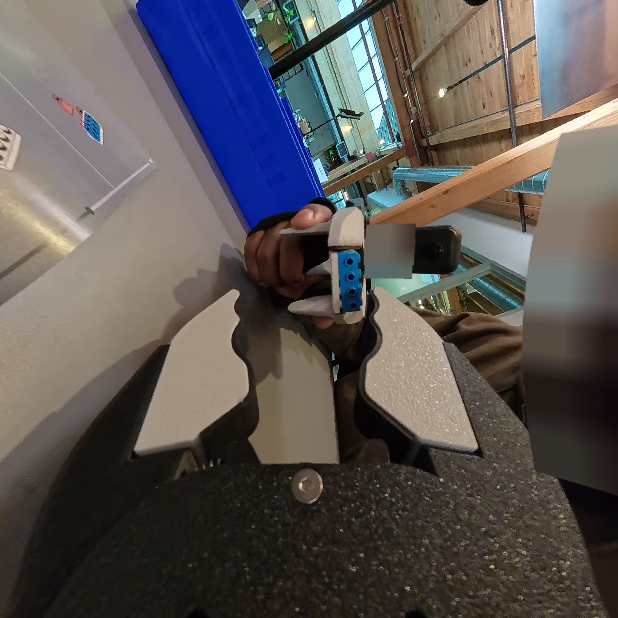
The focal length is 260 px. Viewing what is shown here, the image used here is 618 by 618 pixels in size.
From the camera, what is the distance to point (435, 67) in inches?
167.11

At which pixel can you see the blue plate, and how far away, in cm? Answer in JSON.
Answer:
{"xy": [350, 284], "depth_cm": 13.6}

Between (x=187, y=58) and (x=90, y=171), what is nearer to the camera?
(x=90, y=171)

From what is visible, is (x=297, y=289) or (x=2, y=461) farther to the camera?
(x=297, y=289)

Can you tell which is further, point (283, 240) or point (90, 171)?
point (283, 240)

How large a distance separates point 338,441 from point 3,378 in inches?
13.81

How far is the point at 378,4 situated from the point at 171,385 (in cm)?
176.6

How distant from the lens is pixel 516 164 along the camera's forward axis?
1590 mm

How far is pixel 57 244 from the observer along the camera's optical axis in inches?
3.40

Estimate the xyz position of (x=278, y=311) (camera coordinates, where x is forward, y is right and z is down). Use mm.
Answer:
(343, -41, 3)

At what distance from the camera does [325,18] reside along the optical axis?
482.7 centimetres

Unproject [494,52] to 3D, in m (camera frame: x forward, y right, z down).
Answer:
(3.123, 2.239, -3.088)

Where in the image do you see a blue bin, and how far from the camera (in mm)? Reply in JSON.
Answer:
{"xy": [234, 100], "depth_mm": 305}

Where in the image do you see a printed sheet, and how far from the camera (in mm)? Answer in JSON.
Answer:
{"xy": [67, 140], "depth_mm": 119}

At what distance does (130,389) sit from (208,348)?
0.079ft

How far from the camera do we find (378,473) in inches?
2.03

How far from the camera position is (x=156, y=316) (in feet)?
0.489

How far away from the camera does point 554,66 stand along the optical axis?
1531 millimetres

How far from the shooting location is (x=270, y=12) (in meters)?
4.837

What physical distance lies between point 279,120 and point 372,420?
13.58 inches
